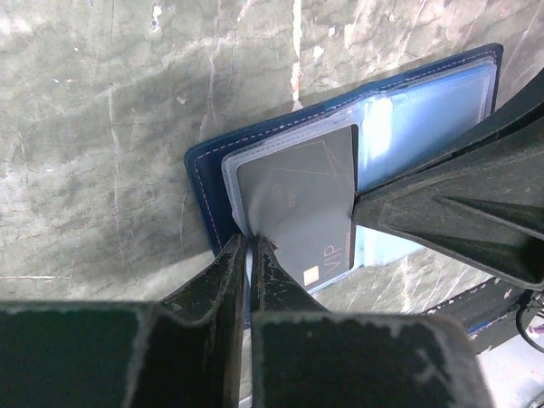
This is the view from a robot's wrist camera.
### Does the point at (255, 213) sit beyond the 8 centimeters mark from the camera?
Yes

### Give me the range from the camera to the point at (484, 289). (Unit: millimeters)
Roughly 310 millimeters.

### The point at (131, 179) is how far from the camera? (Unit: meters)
Roughly 0.122 meters.

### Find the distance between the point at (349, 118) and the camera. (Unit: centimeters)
It's roughly 14.1 centimeters from the lens.

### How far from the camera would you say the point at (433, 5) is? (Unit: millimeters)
I'd estimate 147 millimeters.

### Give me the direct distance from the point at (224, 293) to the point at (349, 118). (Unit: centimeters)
Straight line: 8.9 centimeters.

